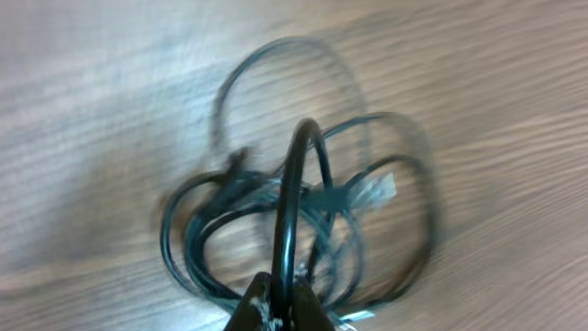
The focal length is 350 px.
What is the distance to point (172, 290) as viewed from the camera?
232 mm

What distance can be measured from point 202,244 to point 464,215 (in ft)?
0.782

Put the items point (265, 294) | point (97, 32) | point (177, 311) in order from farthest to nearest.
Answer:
point (177, 311)
point (97, 32)
point (265, 294)

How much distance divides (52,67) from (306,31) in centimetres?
17.0

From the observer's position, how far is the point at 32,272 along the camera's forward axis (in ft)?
0.664

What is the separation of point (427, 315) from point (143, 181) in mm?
268

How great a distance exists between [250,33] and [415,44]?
0.145m

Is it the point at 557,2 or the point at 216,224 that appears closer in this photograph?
the point at 216,224

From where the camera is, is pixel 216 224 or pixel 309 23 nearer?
pixel 216 224

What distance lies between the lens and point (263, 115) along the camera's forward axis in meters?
0.252

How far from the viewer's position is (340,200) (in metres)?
0.277

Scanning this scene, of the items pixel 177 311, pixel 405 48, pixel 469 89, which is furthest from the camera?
pixel 469 89

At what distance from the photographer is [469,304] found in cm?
33.3

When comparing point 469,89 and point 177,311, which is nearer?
point 177,311

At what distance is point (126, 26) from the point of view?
21.8 centimetres

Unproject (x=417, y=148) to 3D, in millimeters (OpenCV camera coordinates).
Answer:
(107, -14, 304)

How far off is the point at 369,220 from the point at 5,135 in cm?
25.4

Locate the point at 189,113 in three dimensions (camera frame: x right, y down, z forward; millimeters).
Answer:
(-70, -35, 233)

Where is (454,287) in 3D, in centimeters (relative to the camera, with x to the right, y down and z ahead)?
(14.9, 11.3, 32.5)

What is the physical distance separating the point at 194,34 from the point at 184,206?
0.380 ft

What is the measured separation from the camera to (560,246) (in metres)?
0.378

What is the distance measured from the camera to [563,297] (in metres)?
0.384

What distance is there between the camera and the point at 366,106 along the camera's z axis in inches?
11.17
